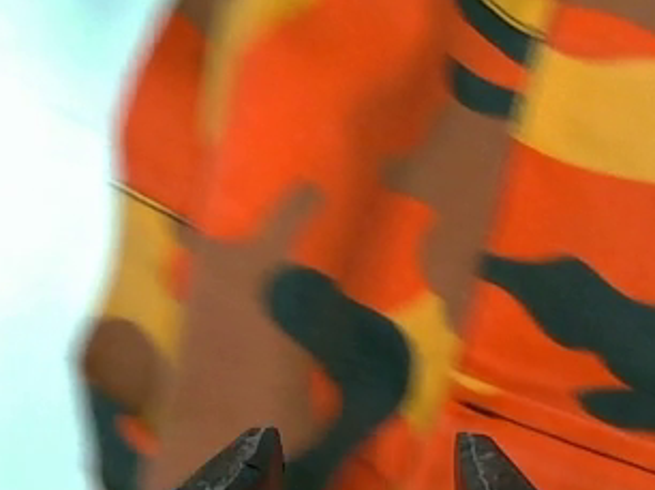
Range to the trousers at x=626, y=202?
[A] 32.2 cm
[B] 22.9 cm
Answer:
B
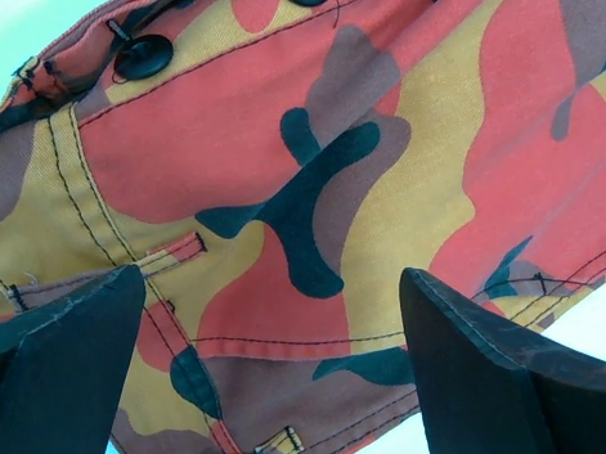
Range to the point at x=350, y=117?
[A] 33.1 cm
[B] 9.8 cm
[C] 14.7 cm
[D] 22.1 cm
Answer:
C
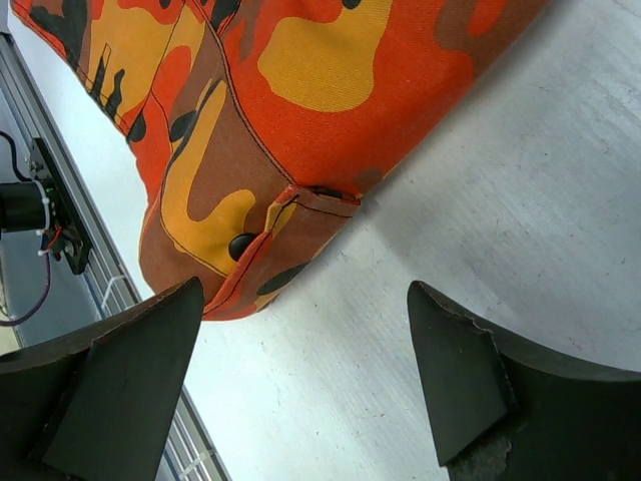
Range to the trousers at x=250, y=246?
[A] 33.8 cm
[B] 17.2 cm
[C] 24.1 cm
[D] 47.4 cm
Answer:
B
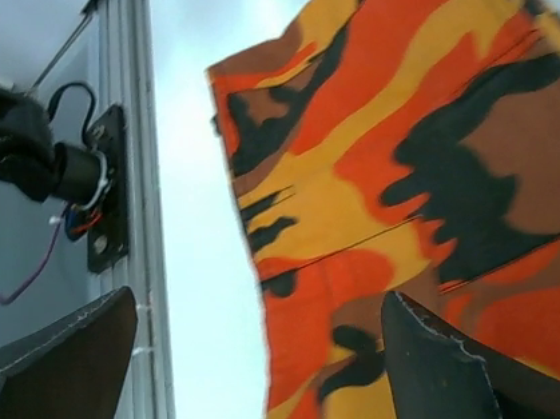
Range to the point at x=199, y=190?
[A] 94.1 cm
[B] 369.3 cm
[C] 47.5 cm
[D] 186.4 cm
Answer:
C
